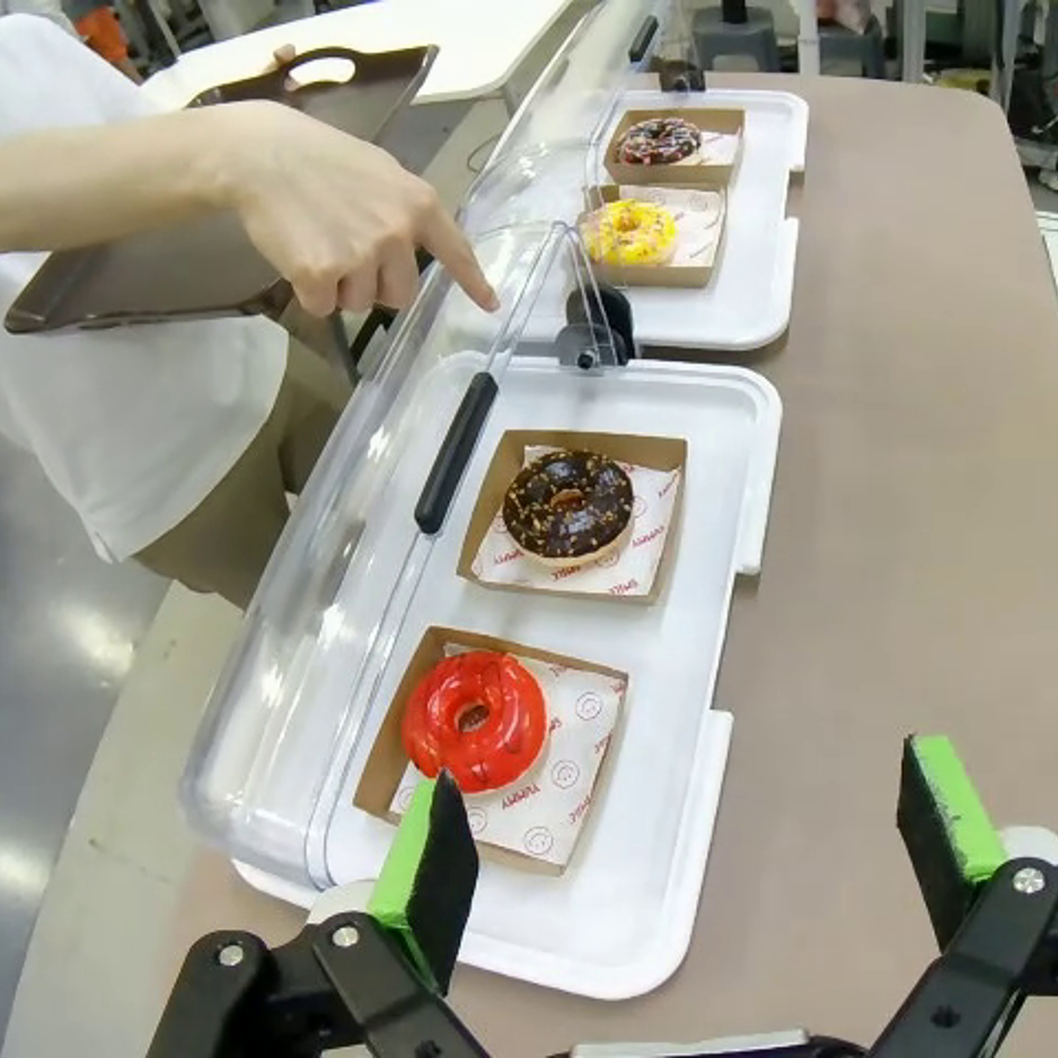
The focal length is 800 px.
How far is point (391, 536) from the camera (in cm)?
36.7
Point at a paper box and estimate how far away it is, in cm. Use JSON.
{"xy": [605, 578], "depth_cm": 55.1}
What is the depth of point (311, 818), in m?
0.307
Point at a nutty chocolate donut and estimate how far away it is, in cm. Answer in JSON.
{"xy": [565, 508], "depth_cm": 55.0}
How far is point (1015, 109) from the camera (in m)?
2.086
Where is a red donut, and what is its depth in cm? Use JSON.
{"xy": [472, 721], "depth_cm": 48.1}
